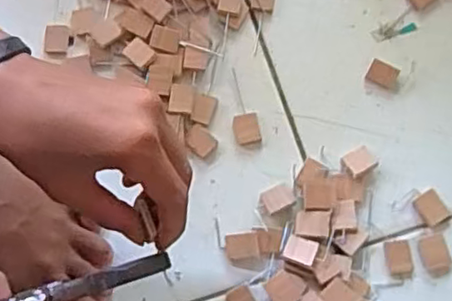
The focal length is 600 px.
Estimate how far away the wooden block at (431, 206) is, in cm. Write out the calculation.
Edge pixels: (419, 193), (441, 225)
Real span ≈ 3.0 cm
Span in the image = √((441 - 419)² + (225 - 193)²) = 39 px
Distance = focal length · real span / span in the image = 600 · 3.0 / 39 = 46.2 cm
